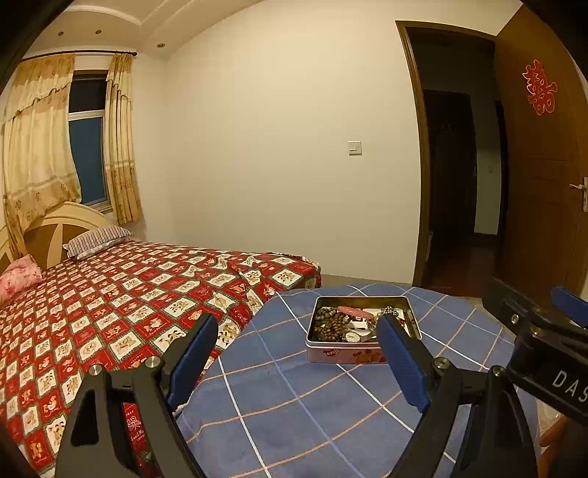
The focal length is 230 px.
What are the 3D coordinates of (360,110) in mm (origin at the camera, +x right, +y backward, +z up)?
(427, -1249, 950)

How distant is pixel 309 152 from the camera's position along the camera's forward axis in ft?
4.872

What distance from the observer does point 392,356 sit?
94 mm

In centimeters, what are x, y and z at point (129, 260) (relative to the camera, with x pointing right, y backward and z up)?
(-90.8, -98.9, -3.9)

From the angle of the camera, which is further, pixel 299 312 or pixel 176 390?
pixel 299 312

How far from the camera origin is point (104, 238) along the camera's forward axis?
128.7 cm

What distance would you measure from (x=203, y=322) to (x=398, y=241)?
1557 mm

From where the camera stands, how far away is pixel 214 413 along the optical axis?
250 millimetres

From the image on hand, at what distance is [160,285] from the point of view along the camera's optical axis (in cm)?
69.8

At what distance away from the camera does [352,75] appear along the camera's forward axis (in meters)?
1.164

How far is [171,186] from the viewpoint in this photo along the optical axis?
2105 mm

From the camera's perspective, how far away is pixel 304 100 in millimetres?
1360

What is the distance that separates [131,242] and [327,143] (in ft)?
5.422

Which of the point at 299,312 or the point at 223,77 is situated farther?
the point at 223,77

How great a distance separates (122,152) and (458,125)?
3.897 meters

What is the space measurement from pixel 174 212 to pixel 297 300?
7.297 ft

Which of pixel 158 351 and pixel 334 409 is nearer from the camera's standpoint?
pixel 334 409
